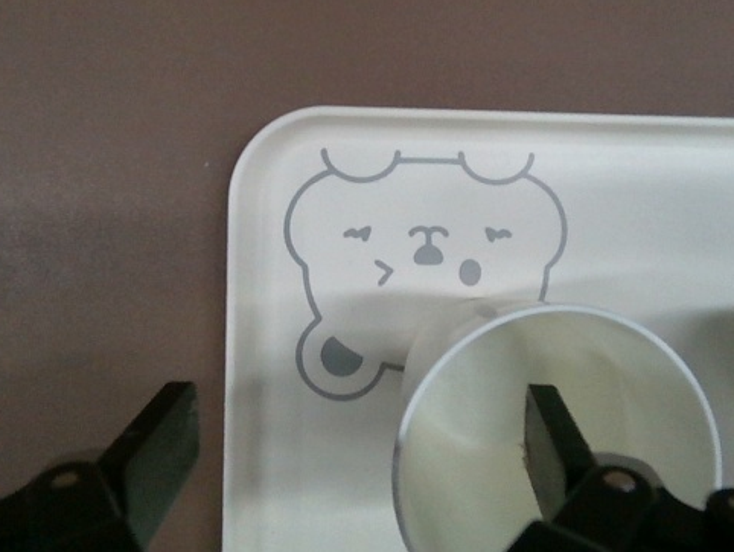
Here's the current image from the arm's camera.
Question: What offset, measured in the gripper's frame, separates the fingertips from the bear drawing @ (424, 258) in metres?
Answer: Right by 0.020m; up by 0.035m; forward by 0.055m

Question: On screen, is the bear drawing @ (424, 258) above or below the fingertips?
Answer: Above

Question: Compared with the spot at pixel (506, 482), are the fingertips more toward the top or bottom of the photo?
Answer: Top

